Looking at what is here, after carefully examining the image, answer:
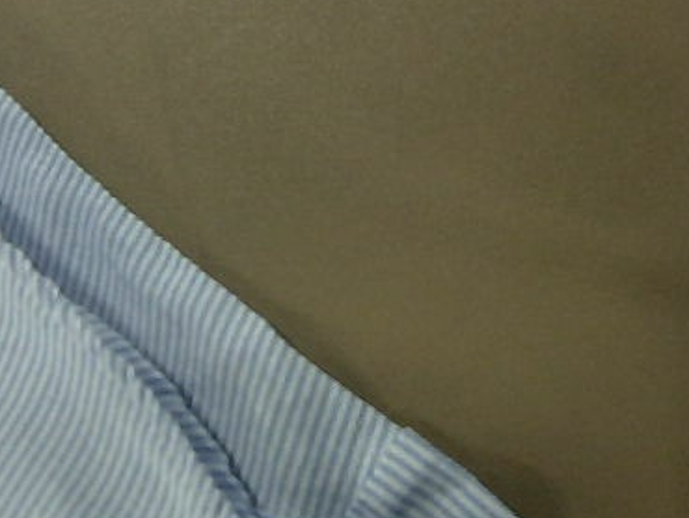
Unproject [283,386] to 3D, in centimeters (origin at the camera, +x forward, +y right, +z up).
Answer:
(16.8, -1.2, -2.4)

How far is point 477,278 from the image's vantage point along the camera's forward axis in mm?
165

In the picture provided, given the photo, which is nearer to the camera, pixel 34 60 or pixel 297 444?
pixel 297 444

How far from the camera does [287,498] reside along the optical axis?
0.167 metres

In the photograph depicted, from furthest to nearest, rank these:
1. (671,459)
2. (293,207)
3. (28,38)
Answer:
(28,38), (293,207), (671,459)

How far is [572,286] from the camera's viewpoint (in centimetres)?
16.0

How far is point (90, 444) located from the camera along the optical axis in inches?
6.75

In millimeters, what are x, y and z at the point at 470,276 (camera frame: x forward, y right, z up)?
(165, 24, -3)

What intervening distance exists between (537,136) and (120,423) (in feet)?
0.318

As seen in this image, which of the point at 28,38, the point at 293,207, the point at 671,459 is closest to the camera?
the point at 671,459

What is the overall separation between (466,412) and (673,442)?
1.46 inches

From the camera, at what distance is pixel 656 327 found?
0.155 metres

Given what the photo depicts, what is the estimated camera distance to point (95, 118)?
0.625ft

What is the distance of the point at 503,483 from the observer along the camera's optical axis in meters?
0.162

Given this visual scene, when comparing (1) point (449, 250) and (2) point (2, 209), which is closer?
(1) point (449, 250)

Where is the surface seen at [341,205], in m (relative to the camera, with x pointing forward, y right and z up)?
(0.173, -0.001, 0.011)

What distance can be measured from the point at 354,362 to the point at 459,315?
23mm

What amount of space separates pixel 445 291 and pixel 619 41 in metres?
0.058

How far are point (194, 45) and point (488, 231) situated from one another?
7.5 cm

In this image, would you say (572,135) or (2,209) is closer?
(572,135)

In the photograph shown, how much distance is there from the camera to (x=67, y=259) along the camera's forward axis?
18.6 centimetres

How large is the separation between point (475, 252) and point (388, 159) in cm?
2.5

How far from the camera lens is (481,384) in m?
0.164
